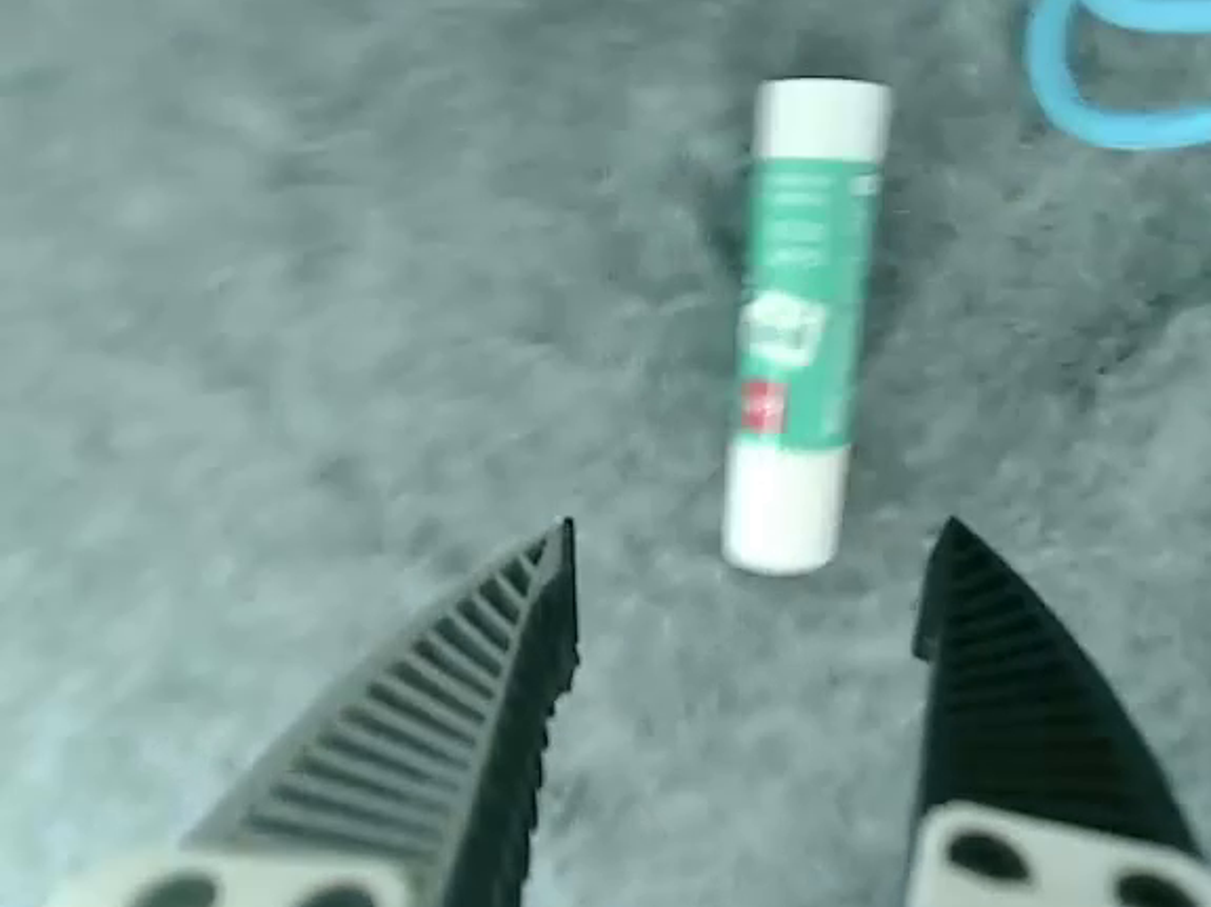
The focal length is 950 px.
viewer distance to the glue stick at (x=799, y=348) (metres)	0.159
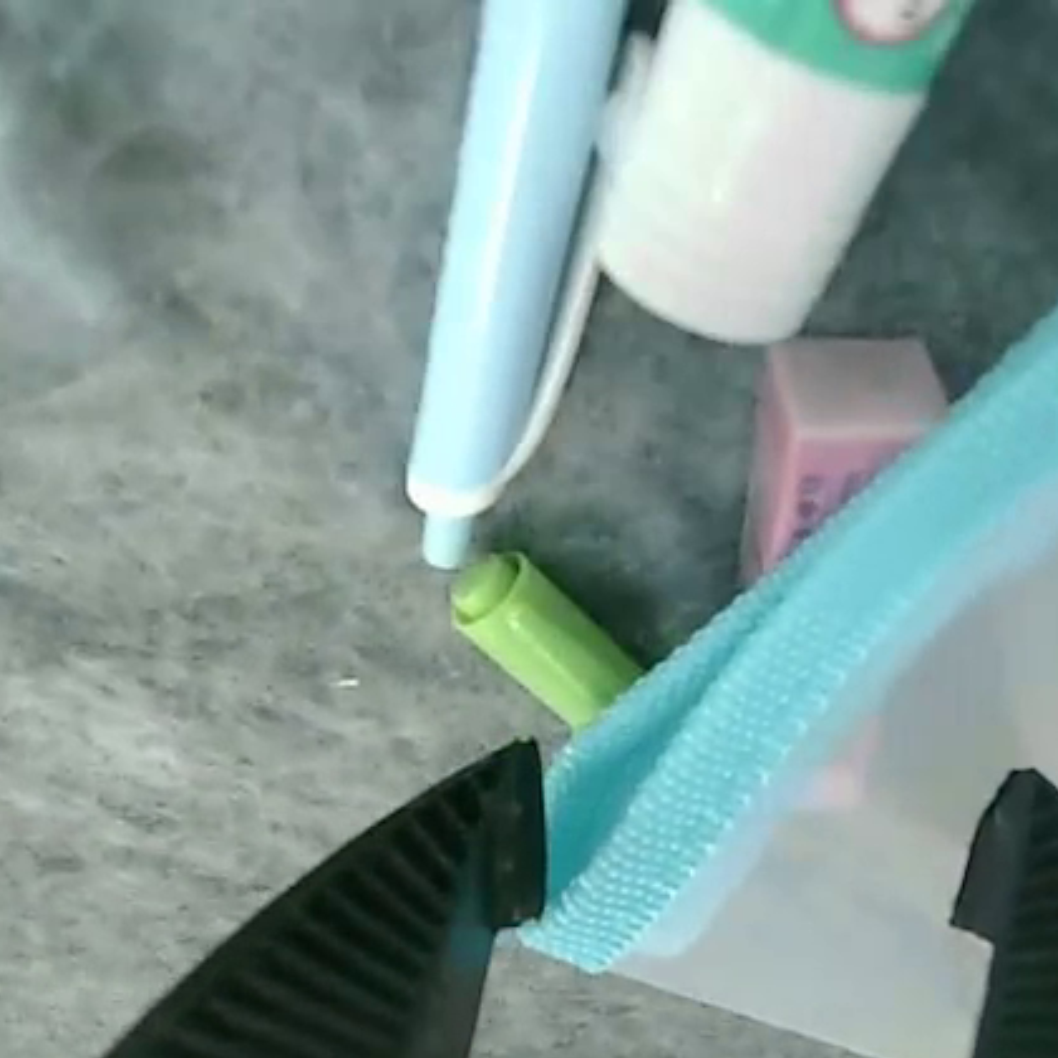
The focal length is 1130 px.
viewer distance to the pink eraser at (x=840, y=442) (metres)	0.104
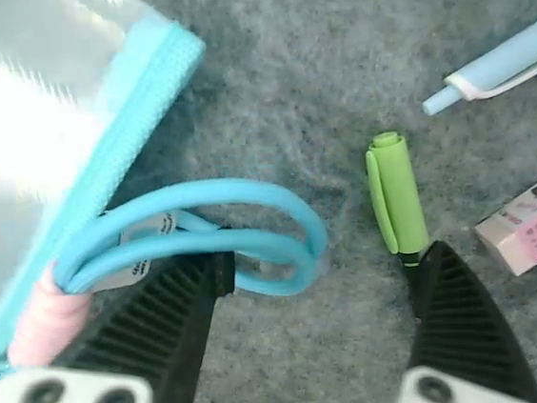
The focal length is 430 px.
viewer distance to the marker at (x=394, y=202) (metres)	0.138
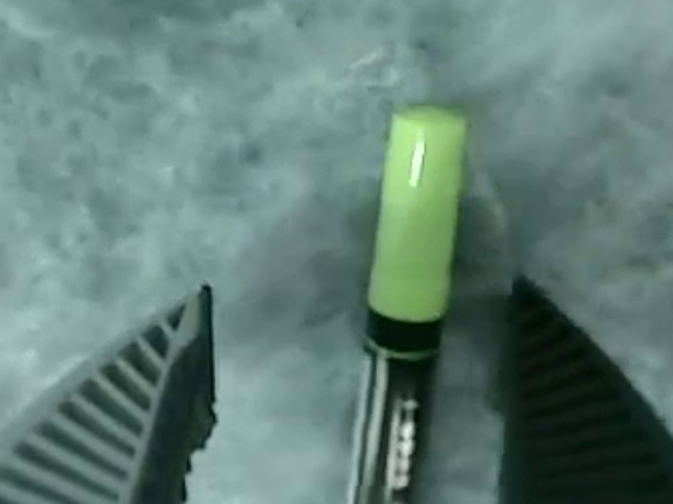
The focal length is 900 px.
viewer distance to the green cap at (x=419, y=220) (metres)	0.117
